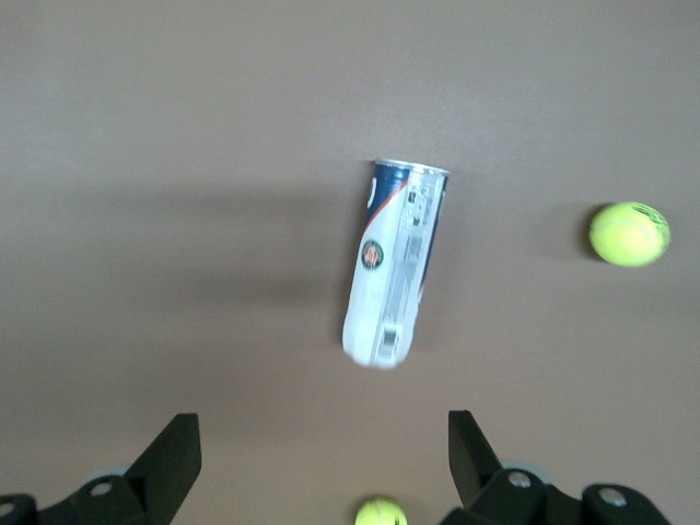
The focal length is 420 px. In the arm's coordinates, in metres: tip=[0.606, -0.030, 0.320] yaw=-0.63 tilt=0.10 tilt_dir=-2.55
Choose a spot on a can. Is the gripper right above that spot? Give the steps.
Can: at (394, 263)
Where the gripper would land: (349, 257)
Error right in the image ≈ 0.045 m
Error up in the image ≈ 0.008 m
Image right, in the arm's axes = (cos(yaw), sin(yaw)) = (cos(-0.63), sin(-0.63)) = (0.808, -0.589)
Image up, in the arm's axes = (-sin(yaw), cos(yaw)) = (0.589, 0.808)
Move = error right × image right + error up × image up = 0.045 × (0.808, -0.589) + 0.008 × (0.589, 0.808) = (0.041, -0.020) m
New position = tip + move = (0.606, -0.030) + (0.041, -0.020) = (0.647, -0.050) m
Distance to move = √(0.041² + (-0.020)²) = 0.046 m
Lined up (within 0.02 m)? 0.046 ≥ 0.02, so no
